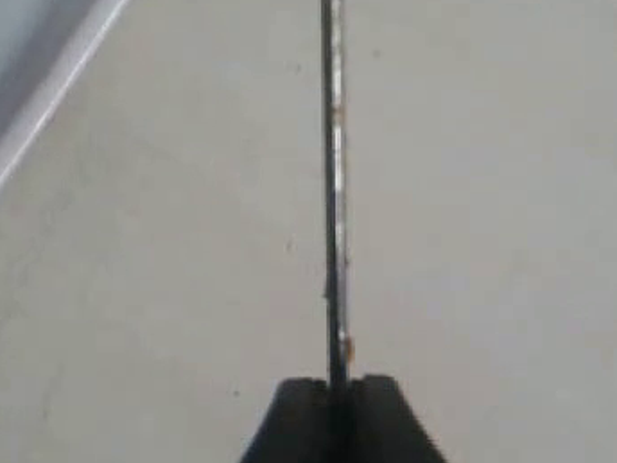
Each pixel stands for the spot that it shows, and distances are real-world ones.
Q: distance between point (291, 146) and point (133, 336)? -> 2.5 in.
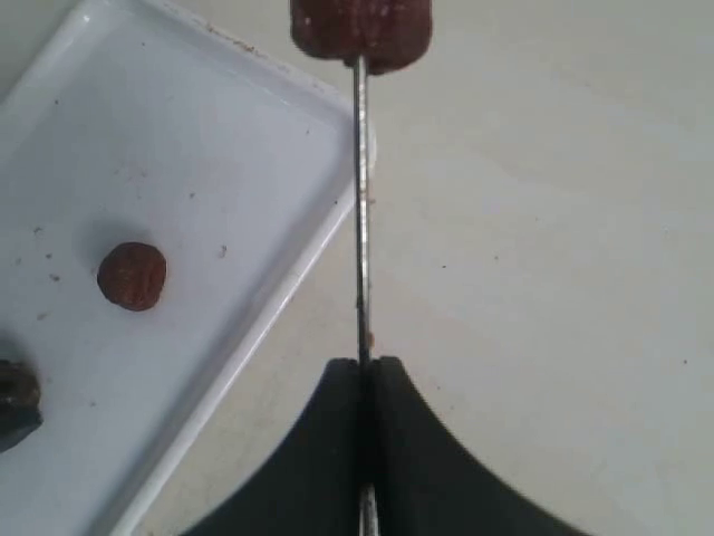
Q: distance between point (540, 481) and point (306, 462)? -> 5.8 in.
